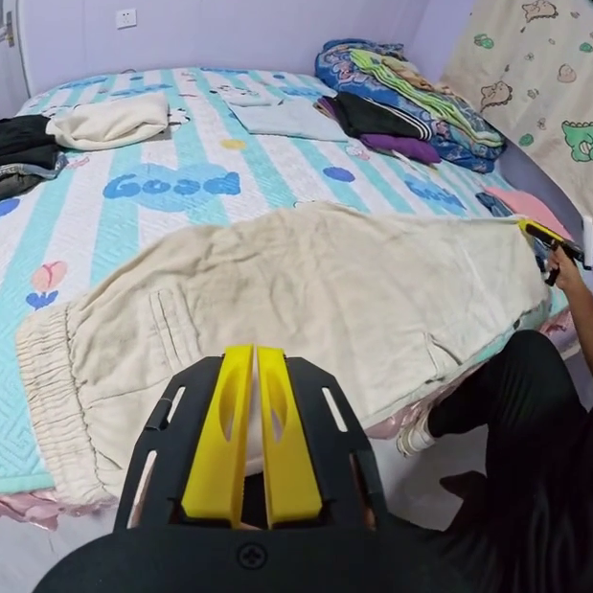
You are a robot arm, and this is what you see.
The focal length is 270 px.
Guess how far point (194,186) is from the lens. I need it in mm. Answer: The camera is 532 mm from point (194,186).
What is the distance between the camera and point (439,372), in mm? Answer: Point (439,372) sits about 383 mm away.
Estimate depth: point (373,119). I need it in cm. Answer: The camera is 94.8 cm from point (373,119).
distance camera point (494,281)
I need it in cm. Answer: It's 60.3 cm away.
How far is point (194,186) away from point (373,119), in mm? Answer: It comes to 814 mm.
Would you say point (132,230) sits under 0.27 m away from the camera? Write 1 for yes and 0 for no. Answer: 0
